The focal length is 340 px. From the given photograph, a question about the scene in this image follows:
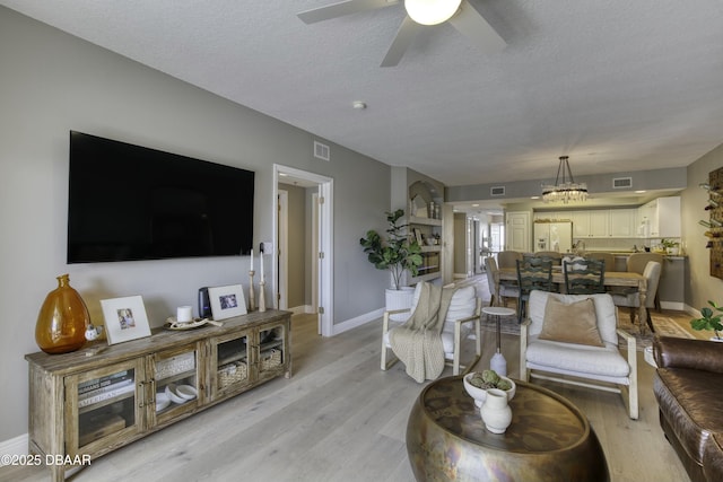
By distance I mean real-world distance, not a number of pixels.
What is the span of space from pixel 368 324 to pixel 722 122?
485 centimetres

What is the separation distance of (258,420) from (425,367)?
1.49 m

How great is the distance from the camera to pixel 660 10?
193 centimetres

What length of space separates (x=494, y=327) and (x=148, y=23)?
5.05 meters

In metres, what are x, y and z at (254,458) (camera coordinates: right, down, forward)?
(-0.64, 1.31, 2.03)

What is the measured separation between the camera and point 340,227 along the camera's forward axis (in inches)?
186

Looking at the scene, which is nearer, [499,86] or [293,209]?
[499,86]

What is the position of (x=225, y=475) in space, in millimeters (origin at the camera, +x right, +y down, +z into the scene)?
(-761, 1313, 1886)

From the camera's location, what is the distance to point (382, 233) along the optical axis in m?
5.63

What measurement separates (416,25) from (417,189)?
17.4 feet

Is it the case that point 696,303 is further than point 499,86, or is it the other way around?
point 696,303

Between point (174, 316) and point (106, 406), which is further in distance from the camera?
point (174, 316)

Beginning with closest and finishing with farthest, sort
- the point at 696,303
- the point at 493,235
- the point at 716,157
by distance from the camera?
the point at 716,157
the point at 696,303
the point at 493,235

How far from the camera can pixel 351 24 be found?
2.09 m

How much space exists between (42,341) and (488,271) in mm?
5335

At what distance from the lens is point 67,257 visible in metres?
2.17

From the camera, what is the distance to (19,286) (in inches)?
80.0

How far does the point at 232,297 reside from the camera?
9.87 ft

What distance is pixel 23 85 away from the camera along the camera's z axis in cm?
204

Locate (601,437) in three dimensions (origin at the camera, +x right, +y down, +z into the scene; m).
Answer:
(1.58, 1.30, 2.23)

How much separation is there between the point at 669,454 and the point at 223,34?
3809mm

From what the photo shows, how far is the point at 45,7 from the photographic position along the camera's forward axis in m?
1.96

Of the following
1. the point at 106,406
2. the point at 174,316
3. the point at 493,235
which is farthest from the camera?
the point at 493,235
